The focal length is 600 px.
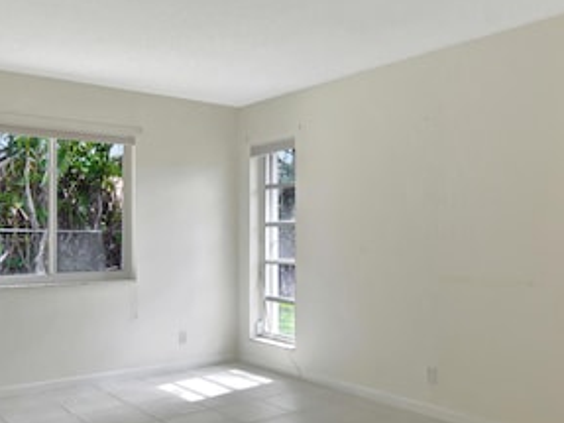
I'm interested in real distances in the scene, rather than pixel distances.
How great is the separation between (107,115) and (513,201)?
3390 mm

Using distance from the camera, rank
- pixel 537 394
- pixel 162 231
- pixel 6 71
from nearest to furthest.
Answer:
pixel 537 394, pixel 6 71, pixel 162 231

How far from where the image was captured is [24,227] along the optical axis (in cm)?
491

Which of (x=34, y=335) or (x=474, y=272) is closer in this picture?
(x=474, y=272)

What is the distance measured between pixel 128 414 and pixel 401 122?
114 inches

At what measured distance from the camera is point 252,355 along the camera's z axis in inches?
234

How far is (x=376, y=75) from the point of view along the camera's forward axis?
476 centimetres

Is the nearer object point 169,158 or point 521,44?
point 521,44

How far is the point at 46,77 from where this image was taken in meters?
4.93

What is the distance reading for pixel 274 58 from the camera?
4.45 metres

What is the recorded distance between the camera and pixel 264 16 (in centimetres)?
363

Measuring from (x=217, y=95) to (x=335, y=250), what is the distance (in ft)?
6.07

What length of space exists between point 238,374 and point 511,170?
298 centimetres

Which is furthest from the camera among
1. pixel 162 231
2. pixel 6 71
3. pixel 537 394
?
pixel 162 231

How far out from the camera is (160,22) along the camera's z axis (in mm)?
3694

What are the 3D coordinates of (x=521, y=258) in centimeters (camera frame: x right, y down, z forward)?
(147, 30, 381)

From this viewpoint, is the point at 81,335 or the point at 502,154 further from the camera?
the point at 81,335

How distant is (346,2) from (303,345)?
9.91 ft

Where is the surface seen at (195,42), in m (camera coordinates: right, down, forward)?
(-0.59, -1.13, 4.08)

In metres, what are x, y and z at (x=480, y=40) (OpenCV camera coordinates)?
(1.29, -1.11, 4.08)

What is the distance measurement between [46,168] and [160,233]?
1.17 m

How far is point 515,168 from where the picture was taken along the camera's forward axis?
3.87 meters

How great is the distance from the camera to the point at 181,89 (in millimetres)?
5415
